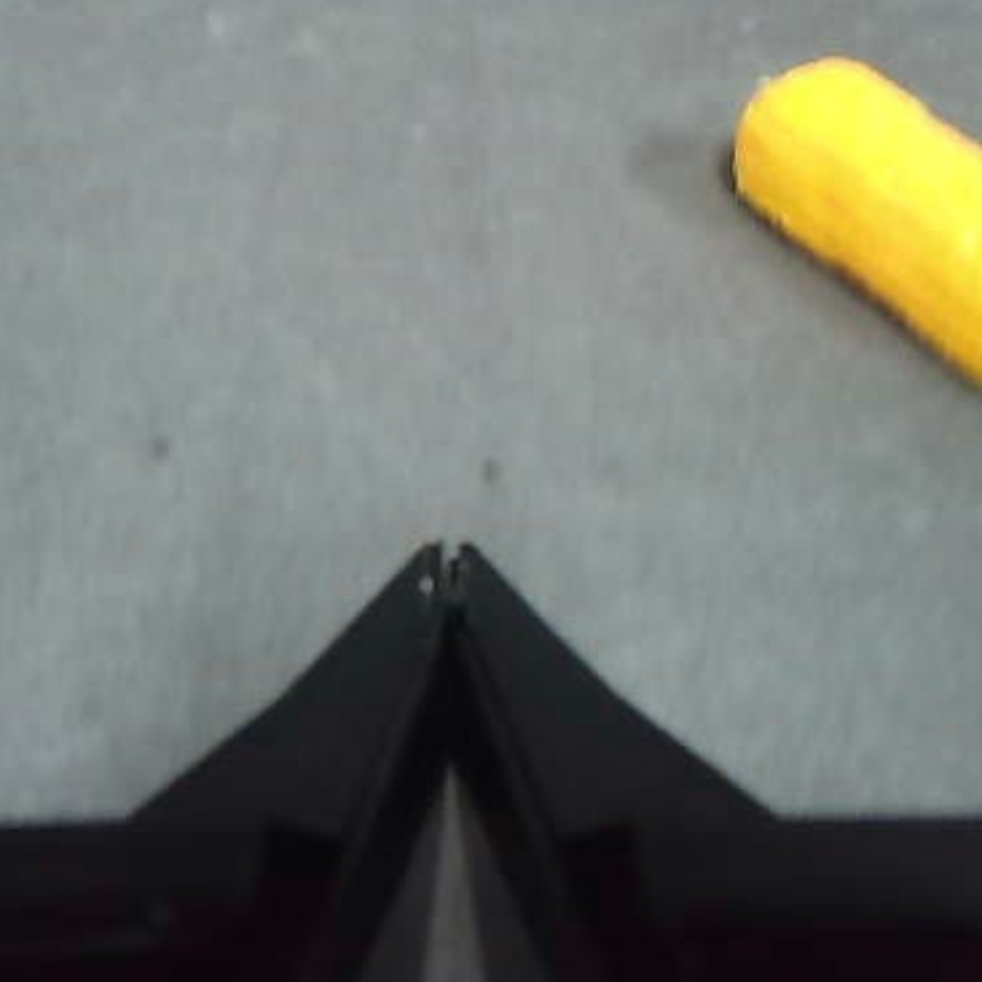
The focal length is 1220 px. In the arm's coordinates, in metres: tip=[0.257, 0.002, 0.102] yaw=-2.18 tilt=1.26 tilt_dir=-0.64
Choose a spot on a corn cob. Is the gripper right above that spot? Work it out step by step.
Corn cob: at (964, 250)
Going straight down, the gripper lands at: (396, 975)
Offset right in the image ≈ 0.130 m
Offset up in the image ≈ 0.155 m
Image right, in the arm's axes = (cos(yaw), sin(yaw)) = (cos(-2.18), sin(-2.18)) = (-0.572, -0.820)
Image up, in the arm's axes = (-sin(yaw), cos(yaw)) = (0.820, -0.572)
Move = offset right · image right + offset up · image up = 0.130 · (-0.572, -0.820) + 0.155 · (0.820, -0.572) = (0.053, -0.195) m
New position = tip + move = (0.257, 0.002) + (0.053, -0.195) = (0.310, -0.193) m
Length of the move = √(0.053² + (-0.195)²) = 0.202 m
Lined up (within 0.02 m)? 0.202 ≥ 0.02, so no
